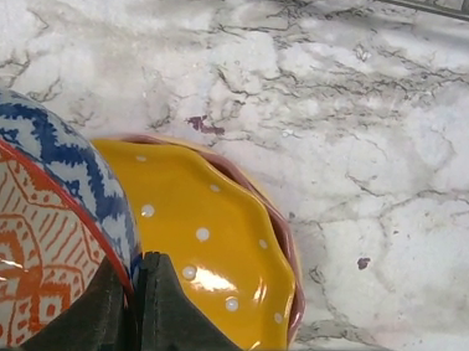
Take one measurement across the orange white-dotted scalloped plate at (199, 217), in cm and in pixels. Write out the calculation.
Actual size ≈ 14.2 cm
Edges: (124, 141), (289, 319)
Size in the image = sqrt((289 - 124)^2 + (319 - 141)^2) = 243 px
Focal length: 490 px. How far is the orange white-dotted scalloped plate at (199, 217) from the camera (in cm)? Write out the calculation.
Depth = focal length * actual size / size in the image = 490 * 14.2 / 243 = 28.6 cm
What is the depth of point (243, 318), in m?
0.304
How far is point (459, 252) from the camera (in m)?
0.333
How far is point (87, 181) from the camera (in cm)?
11.4
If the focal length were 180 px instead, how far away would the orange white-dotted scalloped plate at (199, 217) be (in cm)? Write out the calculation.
Depth = focal length * actual size / size in the image = 180 * 14.2 / 243 = 10.5 cm
